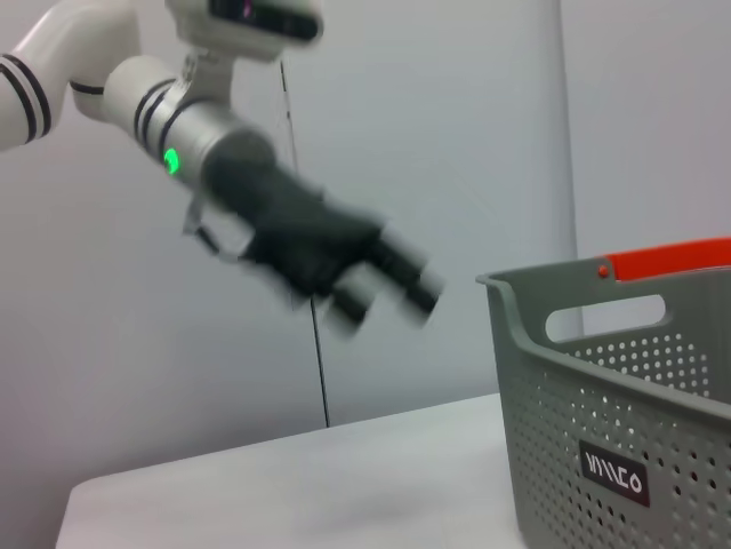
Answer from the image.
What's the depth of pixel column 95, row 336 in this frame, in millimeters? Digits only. 797
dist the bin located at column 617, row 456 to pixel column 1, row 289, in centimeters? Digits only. 67.3
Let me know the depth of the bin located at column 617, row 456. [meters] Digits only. 0.370
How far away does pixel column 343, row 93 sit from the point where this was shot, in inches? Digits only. 33.1
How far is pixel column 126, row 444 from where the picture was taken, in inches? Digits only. 32.1
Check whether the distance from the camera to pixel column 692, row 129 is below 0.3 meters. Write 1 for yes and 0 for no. 0
